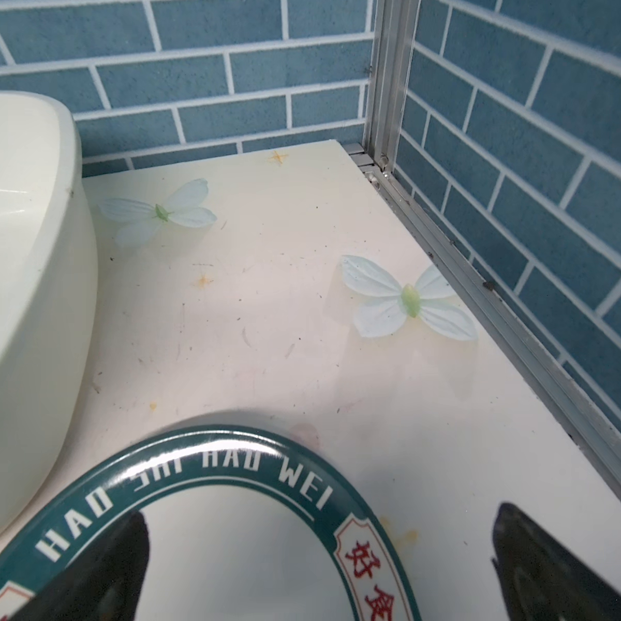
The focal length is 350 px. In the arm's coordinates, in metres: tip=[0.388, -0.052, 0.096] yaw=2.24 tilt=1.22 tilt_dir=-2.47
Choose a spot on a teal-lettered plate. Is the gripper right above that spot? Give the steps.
Teal-lettered plate: at (227, 458)
Spot straight below the gripper: (312, 579)
Error right in the image ≈ -0.043 m
Error up in the image ≈ 0.047 m
Image right, in the arm's axes = (cos(yaw), sin(yaw)) = (cos(2.24), sin(2.24)) = (-0.620, 0.784)
Image up, in the arm's axes = (-sin(yaw), cos(yaw)) = (-0.784, -0.620)
Move = error right * image right + error up * image up = -0.043 * (-0.620, 0.784) + 0.047 * (-0.784, -0.620) = (-0.010, -0.063) m
Goal = tip + move = (0.388, -0.052) + (-0.010, -0.063) = (0.378, -0.115) m
Distance to move = sqrt((-0.010)^2 + (-0.063)^2) = 0.064 m
Lined up (within 0.02 m)? 0.064 >= 0.02, so no
